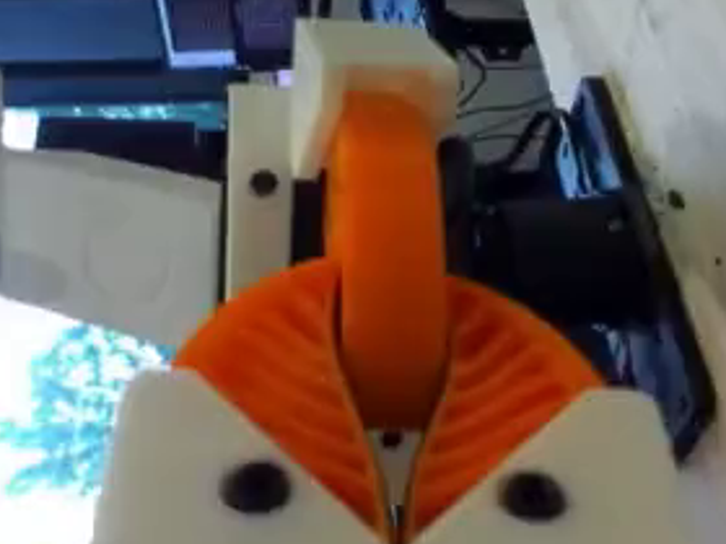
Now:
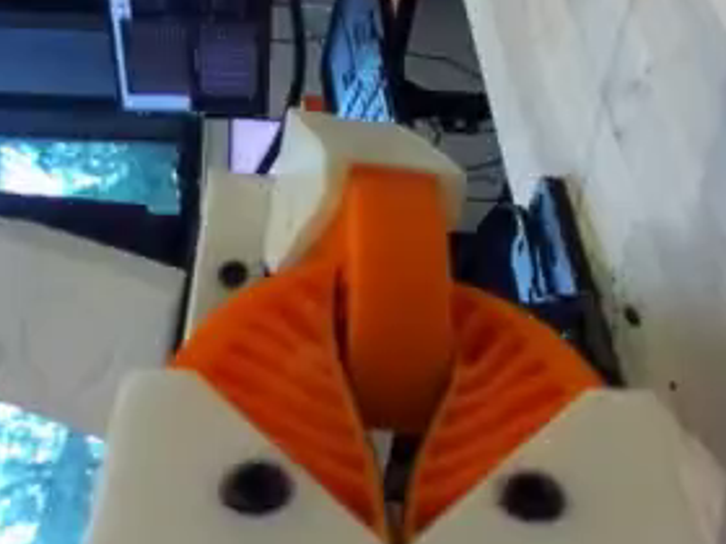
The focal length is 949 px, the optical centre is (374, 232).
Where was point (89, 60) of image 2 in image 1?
[133, 23]
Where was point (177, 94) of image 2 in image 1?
[221, 49]
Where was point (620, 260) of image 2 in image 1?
[662, 148]
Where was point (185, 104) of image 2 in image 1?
[229, 59]
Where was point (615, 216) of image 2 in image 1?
[655, 106]
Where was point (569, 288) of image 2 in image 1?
[613, 183]
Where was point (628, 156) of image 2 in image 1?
[667, 51]
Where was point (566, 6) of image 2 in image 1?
out of view
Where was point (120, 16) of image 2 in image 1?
out of view
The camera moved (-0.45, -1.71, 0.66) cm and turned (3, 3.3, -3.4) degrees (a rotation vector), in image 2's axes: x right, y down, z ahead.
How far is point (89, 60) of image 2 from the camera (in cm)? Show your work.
Same point in image 1: (133, 23)
Lens distortion: small
Without the rotation = (133, 23) rotated by (-3, -3.3, 3.4) degrees = (88, 56)
Shift in y = 56 - 60 = -4 px, too small to triangulate
Depth by eye ≈ 360.6 cm
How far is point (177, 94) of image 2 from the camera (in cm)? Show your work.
Same point in image 1: (221, 49)
Lens distortion: small
Without the rotation = (221, 49) rotated by (-3, -3.3, 3.4) degrees = (176, 88)
Shift in y = 88 - 94 = -6 px, too small to triangulate
Depth by eye ≈ 239.6 cm
